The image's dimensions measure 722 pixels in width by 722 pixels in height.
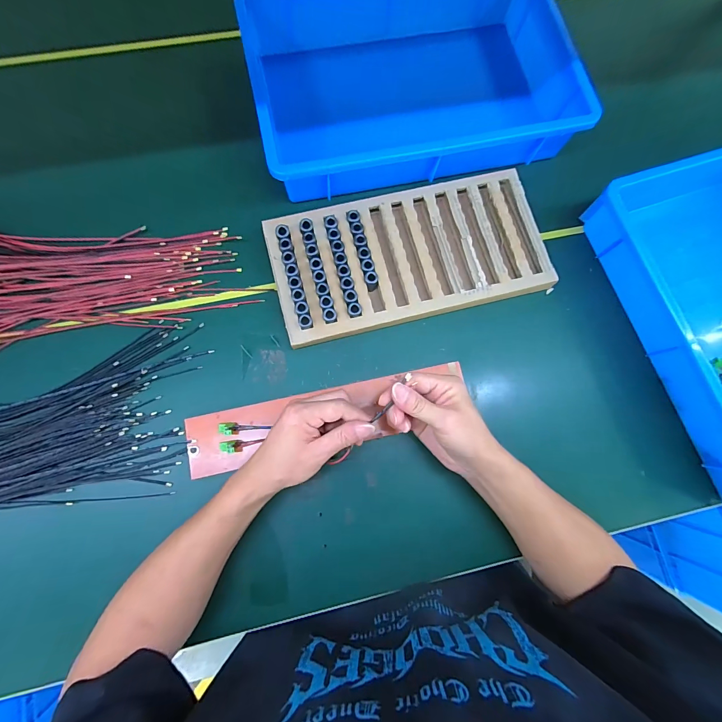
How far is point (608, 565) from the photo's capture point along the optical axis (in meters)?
0.336

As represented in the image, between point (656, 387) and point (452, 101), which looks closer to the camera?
point (656, 387)

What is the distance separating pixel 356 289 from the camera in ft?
1.400

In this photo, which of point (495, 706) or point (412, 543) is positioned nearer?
point (495, 706)

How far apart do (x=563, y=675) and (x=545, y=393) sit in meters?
0.289

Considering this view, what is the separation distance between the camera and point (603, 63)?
0.592 m

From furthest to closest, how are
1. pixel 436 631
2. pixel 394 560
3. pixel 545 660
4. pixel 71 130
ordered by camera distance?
pixel 71 130, pixel 394 560, pixel 436 631, pixel 545 660

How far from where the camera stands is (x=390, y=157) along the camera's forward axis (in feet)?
1.632

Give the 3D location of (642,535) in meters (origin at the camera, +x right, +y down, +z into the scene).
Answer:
(0.723, 0.447, 0.872)

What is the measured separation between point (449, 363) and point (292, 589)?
1.051ft

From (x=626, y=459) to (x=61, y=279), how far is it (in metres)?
0.749

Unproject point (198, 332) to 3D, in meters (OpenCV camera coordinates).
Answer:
(-0.208, -0.037, 0.433)

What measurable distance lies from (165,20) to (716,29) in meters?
1.129

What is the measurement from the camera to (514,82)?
0.532 metres

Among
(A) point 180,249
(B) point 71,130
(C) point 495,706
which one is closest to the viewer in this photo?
(C) point 495,706

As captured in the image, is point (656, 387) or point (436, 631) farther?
point (656, 387)

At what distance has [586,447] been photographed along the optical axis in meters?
0.435

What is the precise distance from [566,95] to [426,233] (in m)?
0.263

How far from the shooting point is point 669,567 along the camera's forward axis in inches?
32.23

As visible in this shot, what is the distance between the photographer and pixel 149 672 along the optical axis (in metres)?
0.295

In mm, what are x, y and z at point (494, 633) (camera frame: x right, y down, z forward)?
(113, 231, 287)

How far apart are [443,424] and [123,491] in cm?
37.1

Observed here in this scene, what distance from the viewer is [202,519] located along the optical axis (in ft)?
1.088
